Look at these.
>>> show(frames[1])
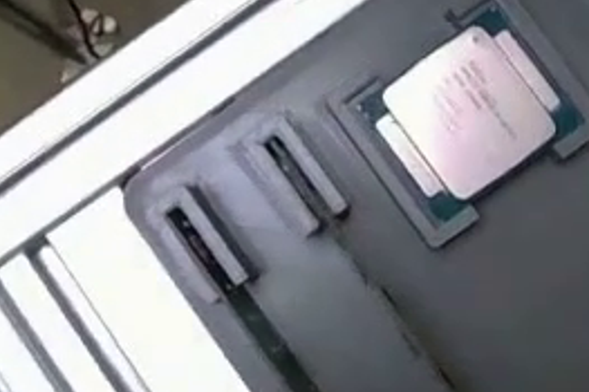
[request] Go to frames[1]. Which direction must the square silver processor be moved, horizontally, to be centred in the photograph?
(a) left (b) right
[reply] (a)
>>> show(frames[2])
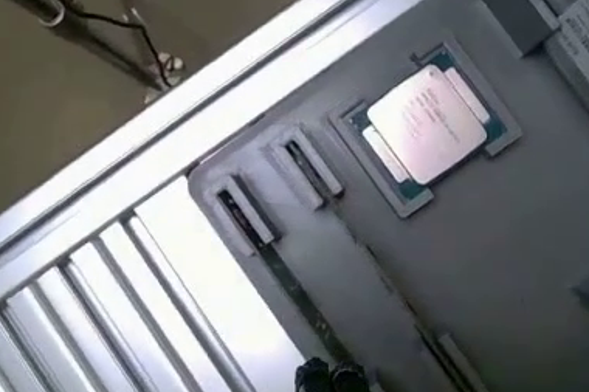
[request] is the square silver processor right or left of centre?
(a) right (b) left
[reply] (a)
